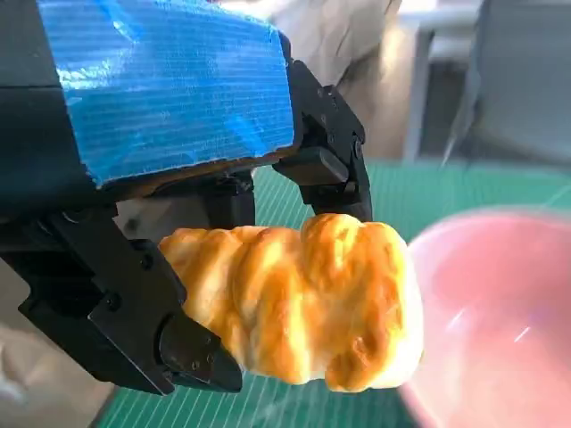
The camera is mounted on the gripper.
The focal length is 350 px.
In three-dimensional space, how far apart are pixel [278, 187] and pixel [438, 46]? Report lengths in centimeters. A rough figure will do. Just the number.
84

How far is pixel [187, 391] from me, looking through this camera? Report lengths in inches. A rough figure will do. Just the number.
11

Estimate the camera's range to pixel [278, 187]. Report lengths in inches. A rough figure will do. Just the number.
19

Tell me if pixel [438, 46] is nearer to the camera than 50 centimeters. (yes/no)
no

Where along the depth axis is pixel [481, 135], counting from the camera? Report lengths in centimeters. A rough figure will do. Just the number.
102

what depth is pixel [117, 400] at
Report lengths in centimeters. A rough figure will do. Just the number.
28

